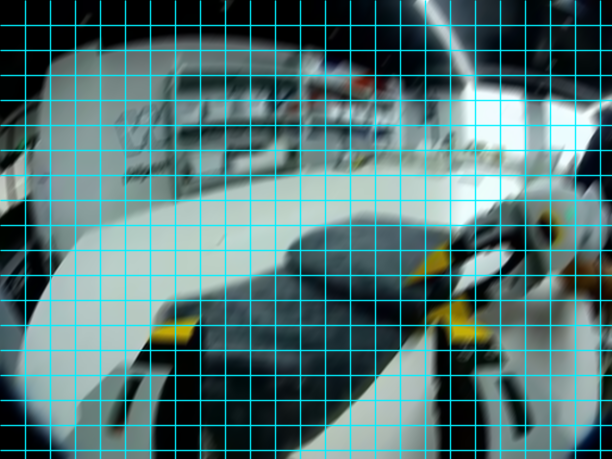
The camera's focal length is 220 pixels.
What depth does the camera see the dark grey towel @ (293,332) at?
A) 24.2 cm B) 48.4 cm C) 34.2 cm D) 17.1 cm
D
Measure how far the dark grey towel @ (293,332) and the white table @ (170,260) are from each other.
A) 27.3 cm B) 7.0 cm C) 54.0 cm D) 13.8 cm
A
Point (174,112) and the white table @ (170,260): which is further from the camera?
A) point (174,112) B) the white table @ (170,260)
A
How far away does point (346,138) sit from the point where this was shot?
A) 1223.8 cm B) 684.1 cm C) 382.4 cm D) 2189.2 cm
C
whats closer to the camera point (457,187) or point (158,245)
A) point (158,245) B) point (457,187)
A
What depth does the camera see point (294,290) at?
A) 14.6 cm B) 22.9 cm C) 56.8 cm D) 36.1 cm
B
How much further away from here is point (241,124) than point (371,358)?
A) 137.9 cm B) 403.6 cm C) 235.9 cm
C
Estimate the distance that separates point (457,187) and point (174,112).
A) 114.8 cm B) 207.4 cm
B
